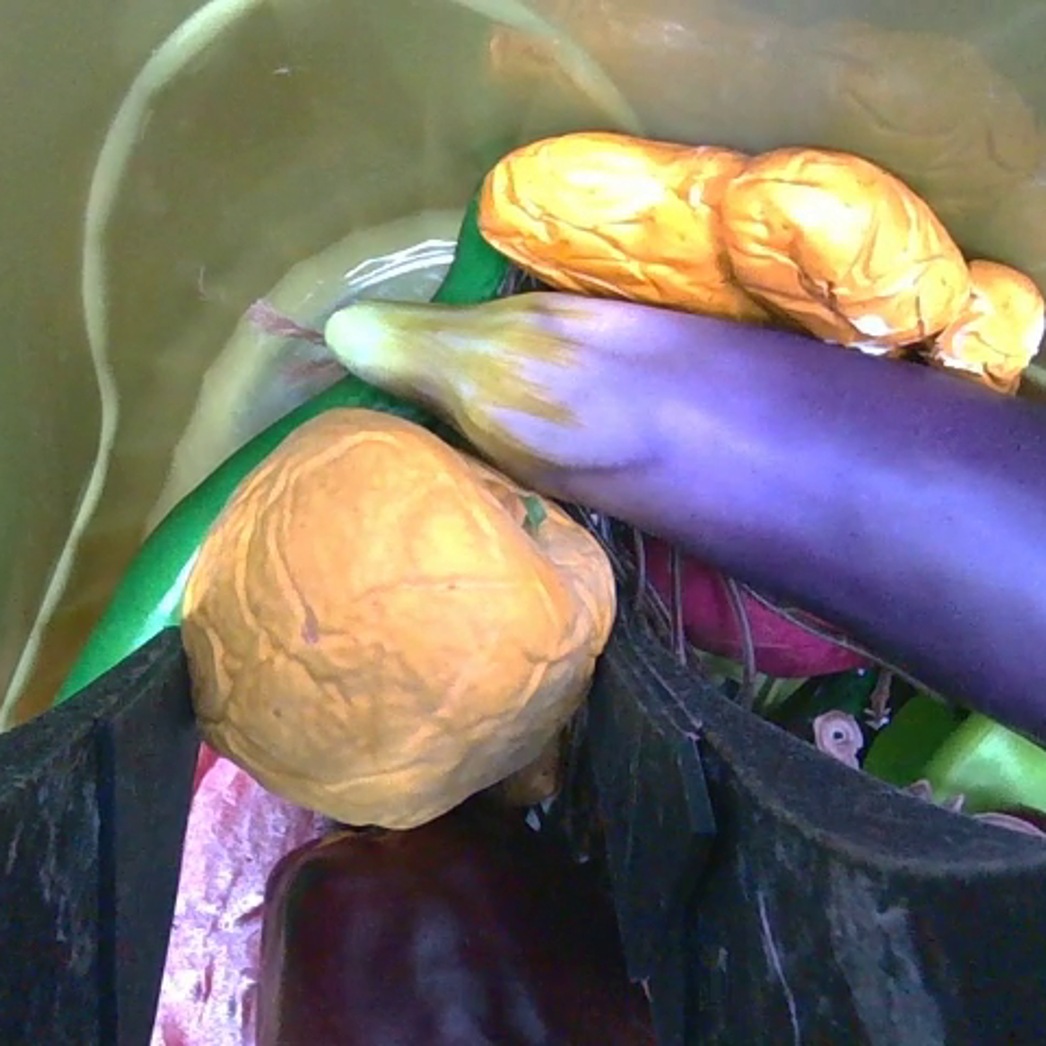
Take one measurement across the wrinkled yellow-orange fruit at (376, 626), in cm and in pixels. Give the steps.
Real span ≈ 5.3 cm
Endpoints: (210, 529), (556, 732)
Apparent span = √((556 − 210)² + (732 − 529)²) = 401 px
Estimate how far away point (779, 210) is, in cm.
11.8
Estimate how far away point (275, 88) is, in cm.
11.2
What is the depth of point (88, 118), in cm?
9.8
